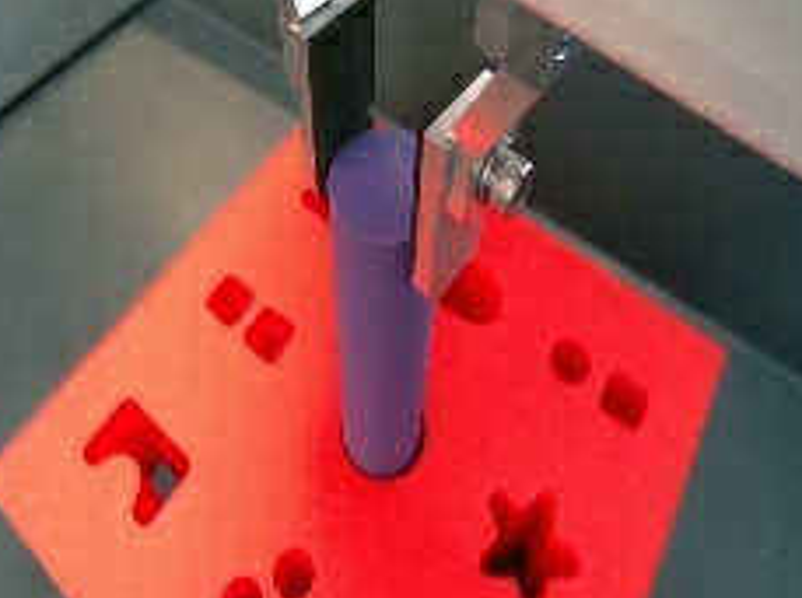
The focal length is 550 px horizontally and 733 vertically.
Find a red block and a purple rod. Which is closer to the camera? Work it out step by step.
Red block: pixel (190, 491), depth ≈ 21.4 cm
Purple rod: pixel (383, 326), depth ≈ 16.2 cm
Depths: 16.2 < 21.4
Closer to the camera: purple rod
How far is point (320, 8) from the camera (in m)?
0.133
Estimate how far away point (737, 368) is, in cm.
29.8
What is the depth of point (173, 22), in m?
0.442
